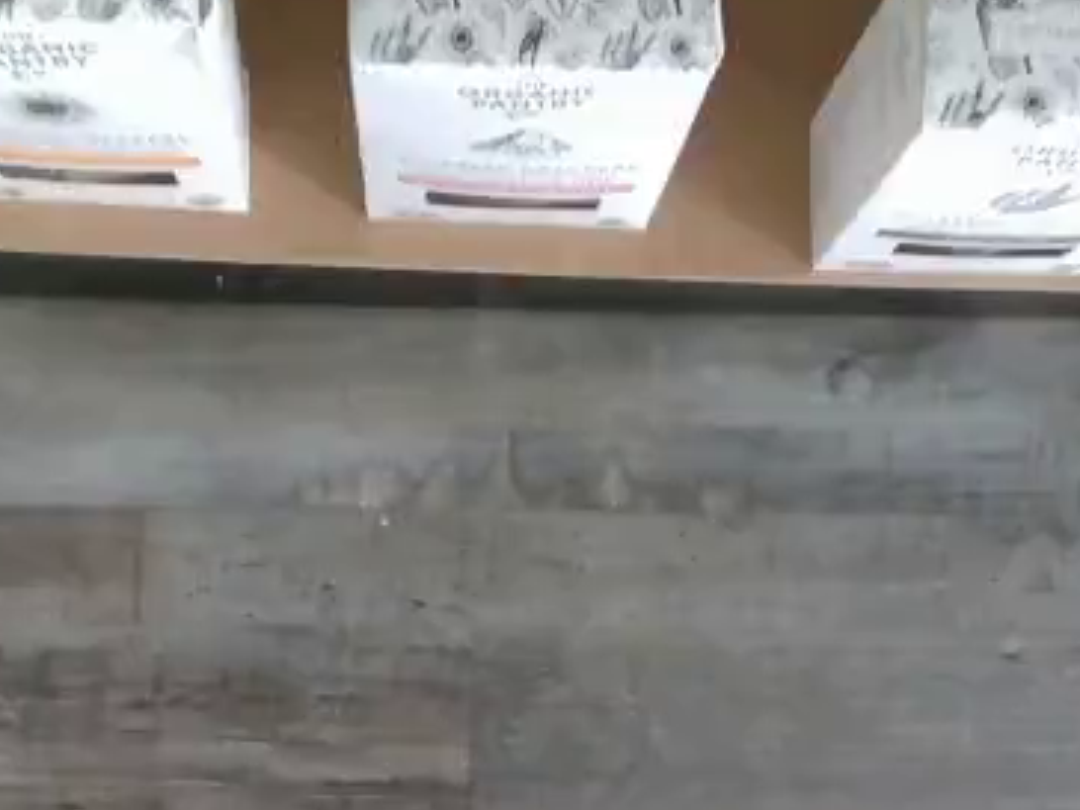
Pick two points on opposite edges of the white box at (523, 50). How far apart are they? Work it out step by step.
Real size ≈ 12.0 cm
Endpoints: (351, 50), (722, 50)
Size in the image = 722 − 351 = 371 px
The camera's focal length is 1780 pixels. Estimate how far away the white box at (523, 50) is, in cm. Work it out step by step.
Distance = focal length × real size / size in the image = 1780 × 12.0 / 371 = 57.6 cm
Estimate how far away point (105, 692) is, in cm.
79.8
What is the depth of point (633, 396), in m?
0.828
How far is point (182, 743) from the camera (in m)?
0.797
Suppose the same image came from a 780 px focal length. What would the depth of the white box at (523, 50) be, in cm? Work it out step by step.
Distance = focal length × real size / size in the image = 780 × 12.0 / 371 = 25.2 cm
